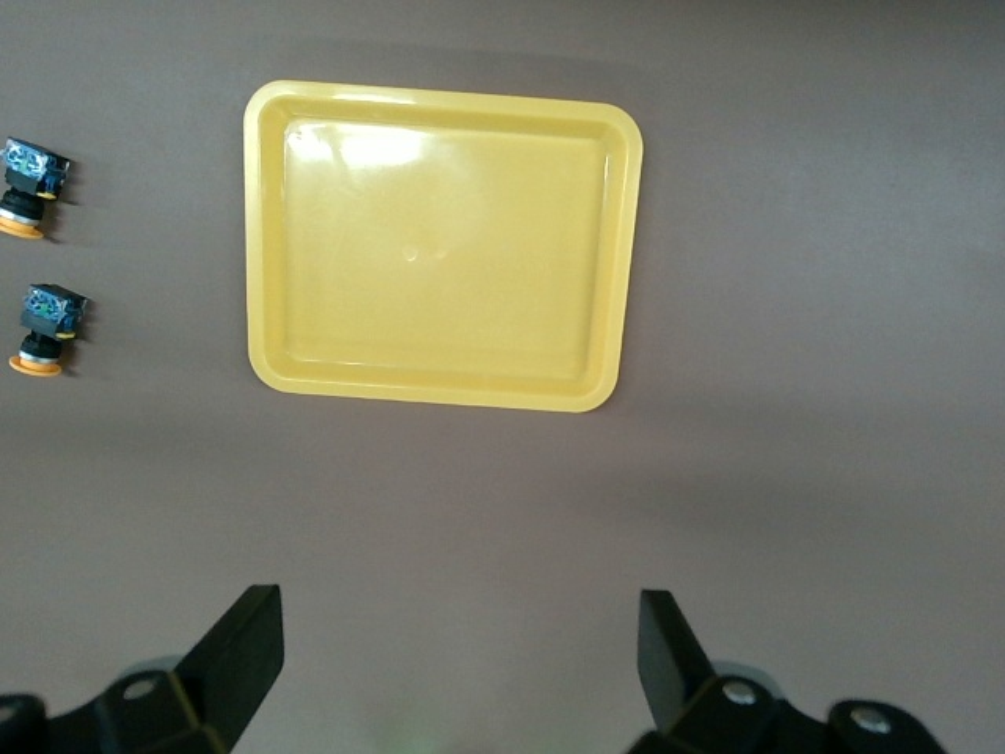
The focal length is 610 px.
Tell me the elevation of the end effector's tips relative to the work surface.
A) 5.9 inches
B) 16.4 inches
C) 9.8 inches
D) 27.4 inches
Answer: B) 16.4 inches
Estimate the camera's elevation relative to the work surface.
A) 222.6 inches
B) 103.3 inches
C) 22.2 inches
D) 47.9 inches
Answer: C) 22.2 inches
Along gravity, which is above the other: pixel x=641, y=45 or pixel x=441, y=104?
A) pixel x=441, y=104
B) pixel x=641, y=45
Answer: A) pixel x=441, y=104
